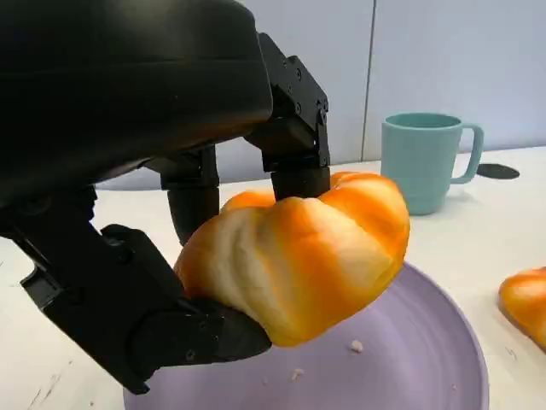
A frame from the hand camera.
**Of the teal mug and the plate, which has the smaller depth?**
The plate sits closer.

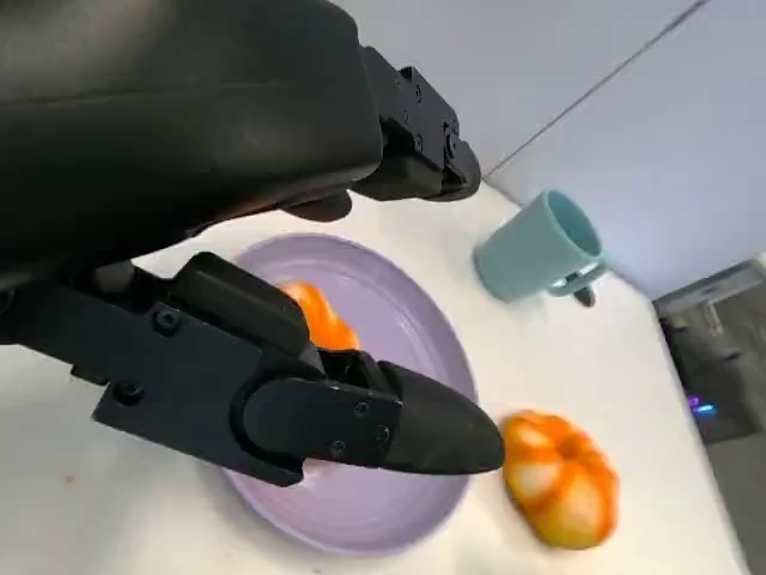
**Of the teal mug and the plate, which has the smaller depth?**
The plate sits closer.

